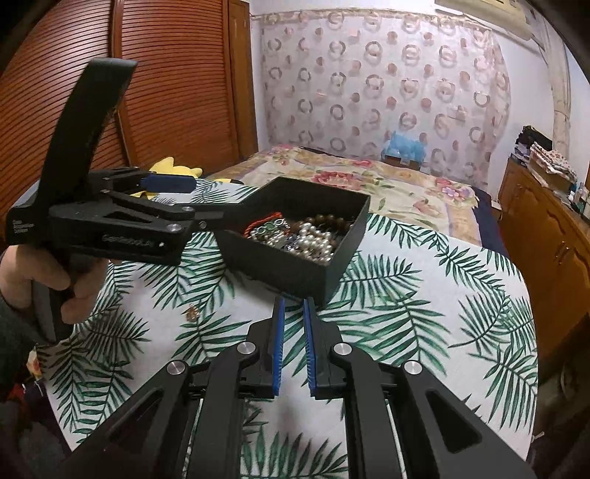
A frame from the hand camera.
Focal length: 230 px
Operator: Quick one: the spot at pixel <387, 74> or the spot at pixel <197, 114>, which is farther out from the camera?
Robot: The spot at pixel <387, 74>.
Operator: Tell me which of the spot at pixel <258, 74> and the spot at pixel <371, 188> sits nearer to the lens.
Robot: The spot at pixel <371, 188>.
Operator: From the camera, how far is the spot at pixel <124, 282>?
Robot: 9.3 in.
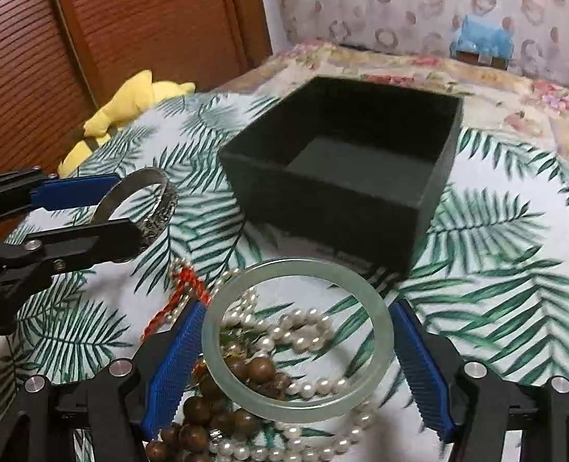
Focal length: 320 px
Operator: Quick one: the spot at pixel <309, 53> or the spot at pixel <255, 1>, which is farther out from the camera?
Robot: The spot at pixel <255, 1>.
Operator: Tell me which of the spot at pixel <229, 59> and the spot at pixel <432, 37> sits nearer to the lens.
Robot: The spot at pixel <229, 59>.
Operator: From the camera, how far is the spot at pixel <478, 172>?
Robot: 8.6 in.
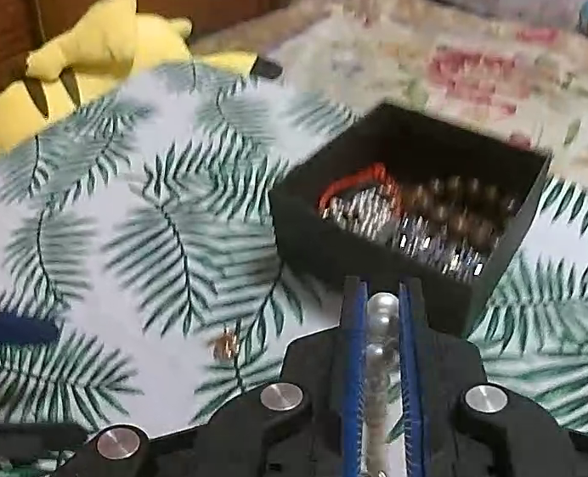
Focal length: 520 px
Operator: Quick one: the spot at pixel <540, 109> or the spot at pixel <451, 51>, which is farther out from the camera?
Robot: The spot at pixel <451, 51>.
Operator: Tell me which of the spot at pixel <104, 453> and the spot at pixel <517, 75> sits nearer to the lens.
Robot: The spot at pixel <104, 453>.
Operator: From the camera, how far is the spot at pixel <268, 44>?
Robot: 44.8 in.
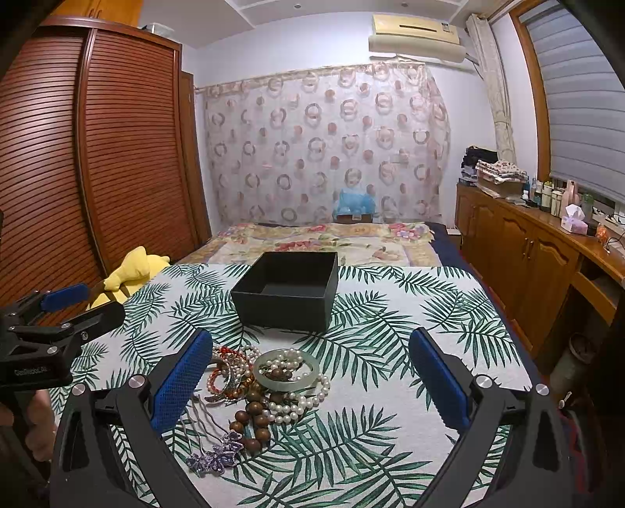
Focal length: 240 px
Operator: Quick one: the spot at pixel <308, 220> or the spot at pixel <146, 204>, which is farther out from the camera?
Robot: The spot at pixel <308, 220>.
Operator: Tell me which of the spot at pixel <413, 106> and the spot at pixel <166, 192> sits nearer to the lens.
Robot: The spot at pixel <166, 192>.
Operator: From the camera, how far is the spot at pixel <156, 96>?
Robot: 34.7 in.
